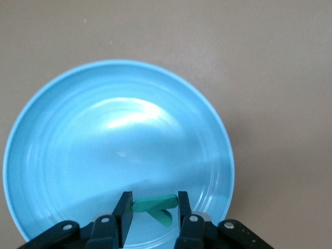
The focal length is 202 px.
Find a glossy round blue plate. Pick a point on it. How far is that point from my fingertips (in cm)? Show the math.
Where the fingertips would meet: at (154, 202), depth: about 16.4 cm
Glossy round blue plate: at (62, 155), depth: about 18.4 cm
Forward = object depth - fingertip depth = 18.4 - 16.4 = 2.0 cm
Right of the fingertips: about -8.7 cm
Down from the fingertips: about -3.6 cm
Distance = sqrt(forward^2 + right^2 + down^2) = sqrt(2.0^2 + (-8.7)^2 + (-3.6)^2) = 9.6 cm
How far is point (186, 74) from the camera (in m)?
0.19
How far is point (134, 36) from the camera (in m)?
0.19
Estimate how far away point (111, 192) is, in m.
0.19
